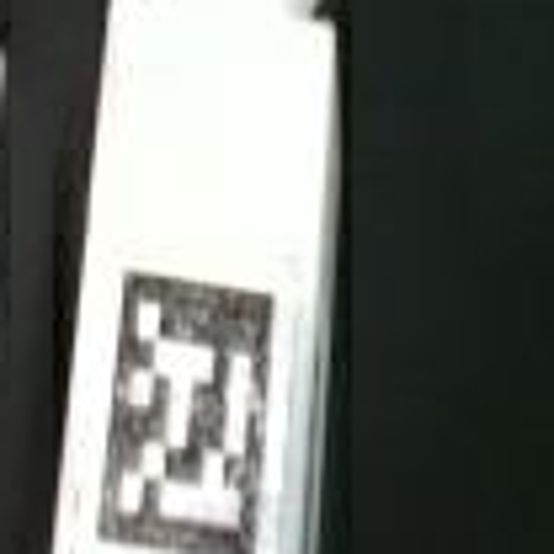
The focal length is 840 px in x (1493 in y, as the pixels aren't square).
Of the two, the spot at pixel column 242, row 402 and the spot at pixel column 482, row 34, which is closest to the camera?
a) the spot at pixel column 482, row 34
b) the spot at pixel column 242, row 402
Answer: b
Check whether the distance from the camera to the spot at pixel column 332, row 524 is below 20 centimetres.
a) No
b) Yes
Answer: b
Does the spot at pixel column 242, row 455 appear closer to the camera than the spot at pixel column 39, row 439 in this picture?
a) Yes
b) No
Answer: a
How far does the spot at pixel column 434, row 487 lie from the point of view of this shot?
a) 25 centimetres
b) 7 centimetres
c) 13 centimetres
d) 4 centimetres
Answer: c
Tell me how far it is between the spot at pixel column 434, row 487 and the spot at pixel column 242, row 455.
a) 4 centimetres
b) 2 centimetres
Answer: a
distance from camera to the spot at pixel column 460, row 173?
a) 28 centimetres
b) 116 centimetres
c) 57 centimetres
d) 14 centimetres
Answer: d
